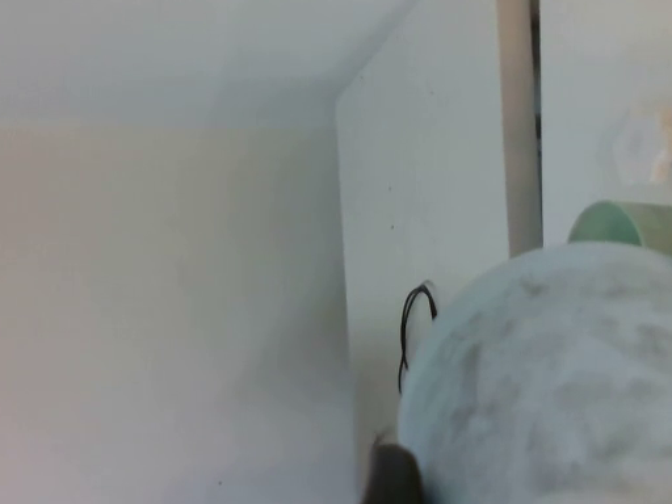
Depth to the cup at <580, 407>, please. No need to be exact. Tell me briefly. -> 9 cm or so.
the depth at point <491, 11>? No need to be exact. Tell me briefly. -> 75 cm.
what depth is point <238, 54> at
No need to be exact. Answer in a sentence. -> It's roughly 106 cm from the lens.
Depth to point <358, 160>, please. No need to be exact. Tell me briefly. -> Estimated at 119 cm.
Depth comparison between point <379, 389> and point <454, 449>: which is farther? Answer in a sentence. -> It's point <379, 389>.
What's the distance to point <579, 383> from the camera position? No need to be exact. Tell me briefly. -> Somewhere near 9 cm.
